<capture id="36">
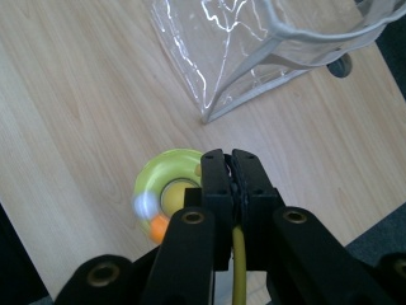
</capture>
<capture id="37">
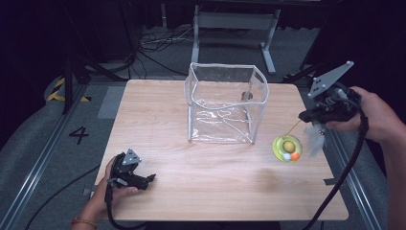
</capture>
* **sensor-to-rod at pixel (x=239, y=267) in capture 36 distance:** 73 mm
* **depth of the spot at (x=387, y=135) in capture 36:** 450 mm
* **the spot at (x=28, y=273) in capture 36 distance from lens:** 384 mm
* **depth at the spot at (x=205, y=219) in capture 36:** 72 mm
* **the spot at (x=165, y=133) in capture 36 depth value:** 371 mm
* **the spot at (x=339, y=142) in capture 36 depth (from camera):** 428 mm
